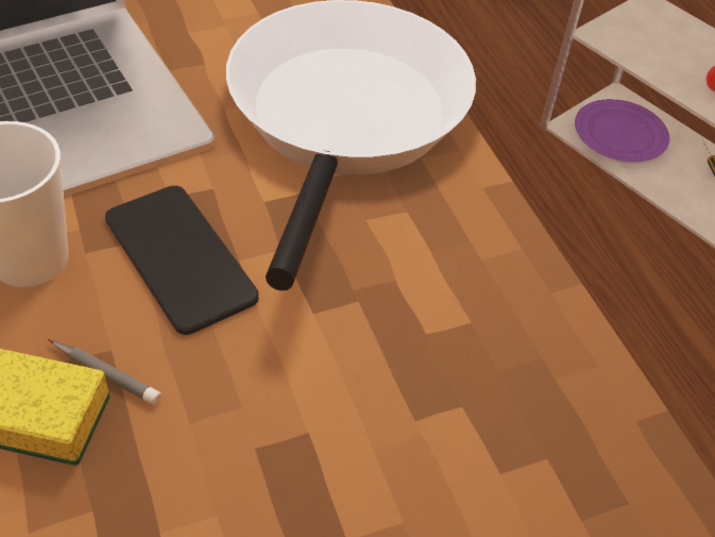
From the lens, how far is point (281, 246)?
0.701 m

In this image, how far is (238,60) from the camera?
0.898 meters

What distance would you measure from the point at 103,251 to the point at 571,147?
1607 mm

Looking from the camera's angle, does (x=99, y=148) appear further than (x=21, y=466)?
Yes

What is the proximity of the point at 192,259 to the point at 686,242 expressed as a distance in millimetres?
1506

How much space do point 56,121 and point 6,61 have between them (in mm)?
110

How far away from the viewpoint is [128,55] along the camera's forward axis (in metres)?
0.932

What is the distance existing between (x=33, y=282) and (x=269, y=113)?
287 mm

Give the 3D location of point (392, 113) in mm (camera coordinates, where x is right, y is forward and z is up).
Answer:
(35, 911, 154)

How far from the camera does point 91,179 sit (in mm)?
816

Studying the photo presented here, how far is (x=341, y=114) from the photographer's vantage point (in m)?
0.905

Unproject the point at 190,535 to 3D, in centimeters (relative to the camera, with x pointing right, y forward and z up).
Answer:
(-11.3, 61.7, -18.1)

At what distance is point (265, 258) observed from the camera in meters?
0.782

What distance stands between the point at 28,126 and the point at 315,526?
0.374 metres

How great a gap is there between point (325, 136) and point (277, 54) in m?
0.124

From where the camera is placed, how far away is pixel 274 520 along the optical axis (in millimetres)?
628

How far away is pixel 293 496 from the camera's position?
641 mm

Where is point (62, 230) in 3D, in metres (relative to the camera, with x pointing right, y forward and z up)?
(-0.235, 0.731, 0.030)

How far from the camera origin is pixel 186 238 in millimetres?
781
